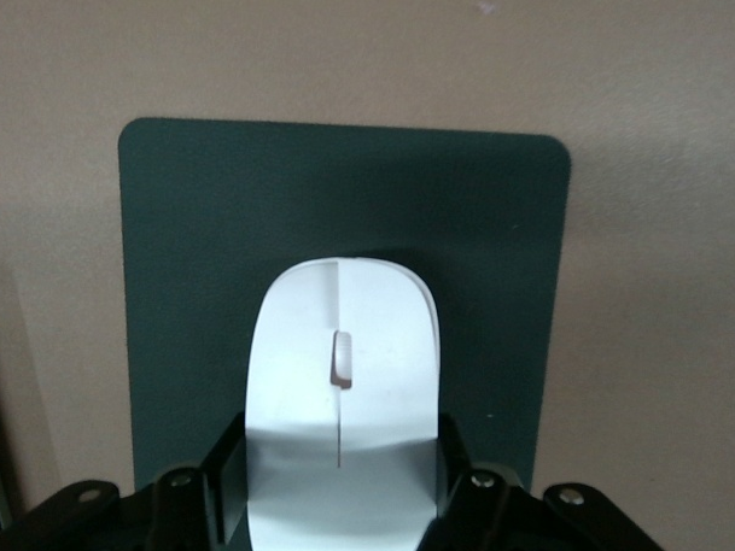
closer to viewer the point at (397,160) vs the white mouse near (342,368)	white mouse near (342,368)
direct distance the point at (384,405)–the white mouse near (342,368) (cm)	1.7
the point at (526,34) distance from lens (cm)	16.0
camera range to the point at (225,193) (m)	0.172
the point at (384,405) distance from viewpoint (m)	0.136
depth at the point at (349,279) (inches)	5.4
